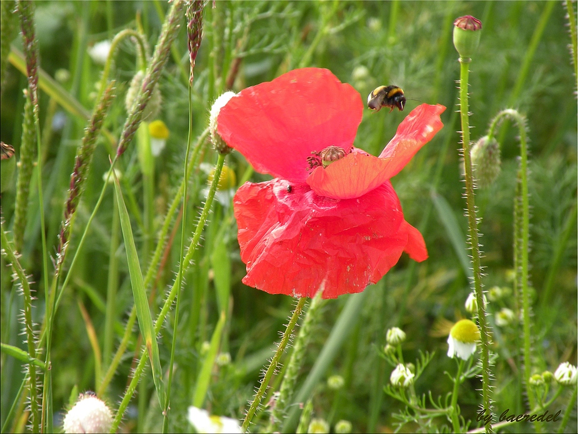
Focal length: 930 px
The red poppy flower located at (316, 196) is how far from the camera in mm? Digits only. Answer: 305
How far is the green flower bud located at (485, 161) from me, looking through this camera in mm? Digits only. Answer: 386
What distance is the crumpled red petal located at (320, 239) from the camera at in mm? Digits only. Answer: 291
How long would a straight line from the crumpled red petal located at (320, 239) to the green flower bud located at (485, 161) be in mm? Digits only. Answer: 123
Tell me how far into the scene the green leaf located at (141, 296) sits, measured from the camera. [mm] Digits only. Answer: 295
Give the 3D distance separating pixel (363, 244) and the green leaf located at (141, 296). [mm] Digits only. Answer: 72
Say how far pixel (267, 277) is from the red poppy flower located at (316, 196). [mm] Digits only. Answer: 33
